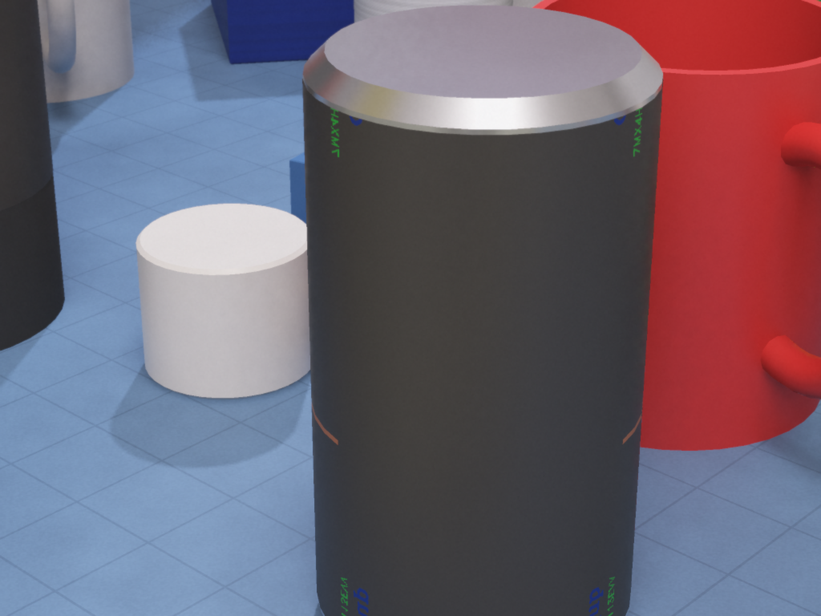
> Need depth of the point at column 129, row 178 from the camera.
60.0 cm.
> depth from camera for the point at column 558, row 588
33.7 cm.
> Which of the two, the point at column 401, row 259 or the cylinder near column 224, row 301, is further from the camera?
The cylinder near column 224, row 301.
> Depth order question: does the point at column 2, row 164 come after the can near column 478, row 310 going away from the camera?
Yes.
> Find the distance between the point at column 653, row 321 and the camera.
41.9 cm.
